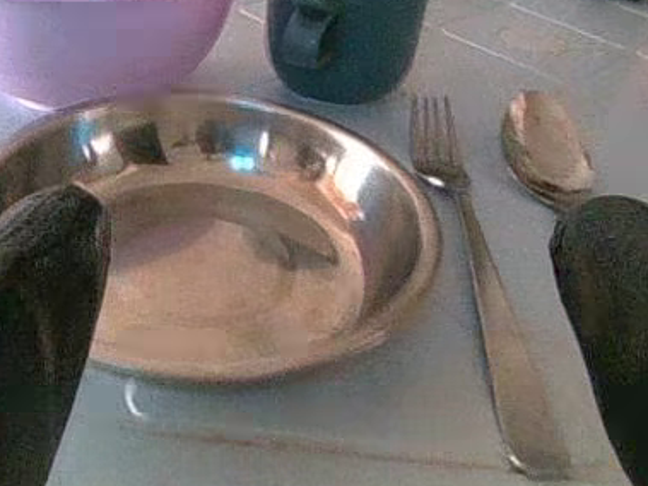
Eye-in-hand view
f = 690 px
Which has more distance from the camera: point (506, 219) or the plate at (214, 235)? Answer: point (506, 219)
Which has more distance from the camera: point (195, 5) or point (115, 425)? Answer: point (195, 5)
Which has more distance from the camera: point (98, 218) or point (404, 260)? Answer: point (404, 260)
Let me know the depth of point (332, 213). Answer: 239 millimetres
